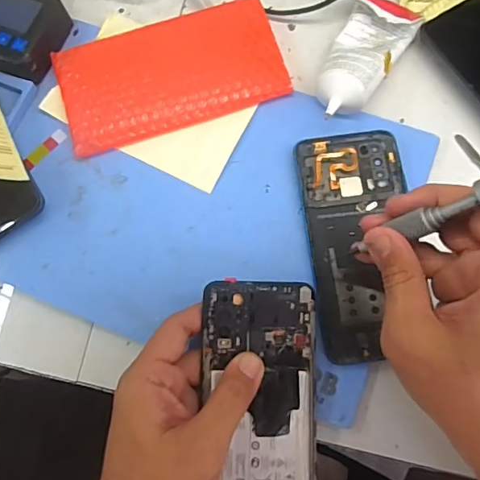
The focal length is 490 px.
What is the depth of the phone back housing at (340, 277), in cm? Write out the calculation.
Endpoints: (344, 134), (377, 361)
Actual span: about 16.2 cm
Apparent span = sqrt((377 - 344)^2 + (361 - 134)^2) = 229 px
Depth = focal length * actual span / apparent span = 490 * 16.2 / 229 = 34.7 cm
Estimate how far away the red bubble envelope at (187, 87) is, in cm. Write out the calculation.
Endpoints: (65, 107), (277, 42)
Actual span: about 17.5 cm
Apparent span = sqrt((277 - 65)^2 + (107 - 42)^2) = 222 px
Depth = focal length * actual span / apparent span = 490 * 17.5 / 222 = 38.6 cm
